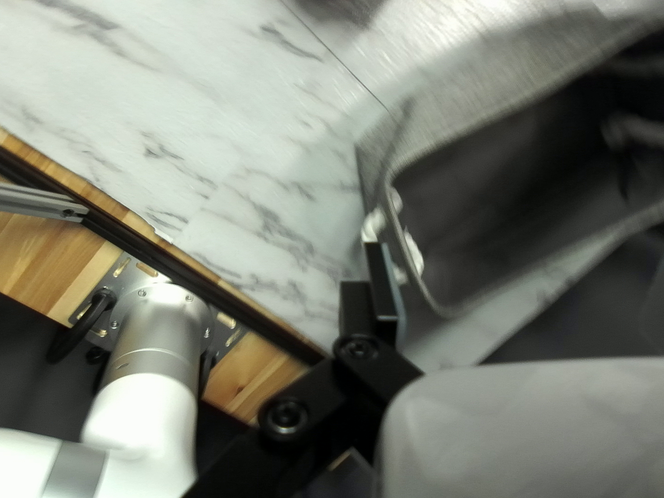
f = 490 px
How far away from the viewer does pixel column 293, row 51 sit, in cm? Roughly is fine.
Depth: 50 cm.

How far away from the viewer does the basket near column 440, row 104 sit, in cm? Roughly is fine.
Depth: 47 cm.

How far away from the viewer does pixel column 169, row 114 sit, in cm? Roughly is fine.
Depth: 50 cm.

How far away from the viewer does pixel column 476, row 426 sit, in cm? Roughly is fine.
Depth: 7 cm.

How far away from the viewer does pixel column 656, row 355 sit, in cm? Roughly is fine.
Depth: 59 cm.

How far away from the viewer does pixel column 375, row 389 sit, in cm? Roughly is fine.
Depth: 10 cm.

